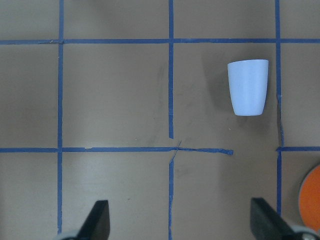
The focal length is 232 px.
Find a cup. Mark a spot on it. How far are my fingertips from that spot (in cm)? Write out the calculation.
Where the fingertips would meet: pixel (178, 204), depth ≈ 16.0 cm
Cup: pixel (247, 87), depth ≈ 45.1 cm
Forward = object depth - fingertip depth = 45.1 - 16.0 = 29.1 cm
Right of the fingertips ≈ 15.7 cm
Down from the fingertips ≈ -12.3 cm
Total distance = sqrt(forward^2 + right^2 + down^2) = sqrt(29.1^2 + 15.7^2 + (-12.3)^2) = 35.3 cm
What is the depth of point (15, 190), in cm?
51.2
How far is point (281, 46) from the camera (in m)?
0.51
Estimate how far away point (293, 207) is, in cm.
51.4
